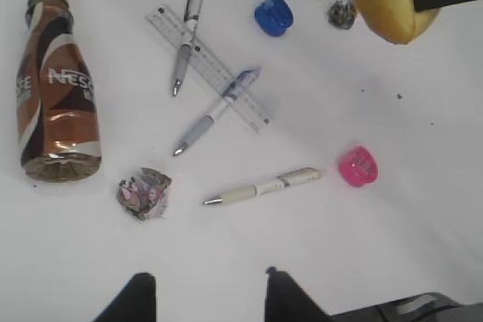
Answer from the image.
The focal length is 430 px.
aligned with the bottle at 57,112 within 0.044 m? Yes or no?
no

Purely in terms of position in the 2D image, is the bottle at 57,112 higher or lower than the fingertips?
higher

